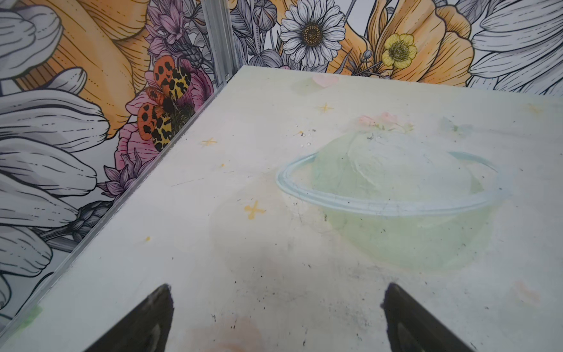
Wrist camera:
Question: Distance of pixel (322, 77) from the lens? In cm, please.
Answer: approximately 45.5 centimeters

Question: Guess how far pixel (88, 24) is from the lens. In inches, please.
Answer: approximately 9.6 inches

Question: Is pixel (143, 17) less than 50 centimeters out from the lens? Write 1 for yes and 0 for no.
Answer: 1

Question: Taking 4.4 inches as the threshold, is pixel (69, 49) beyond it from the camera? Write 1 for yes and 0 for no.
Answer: 1

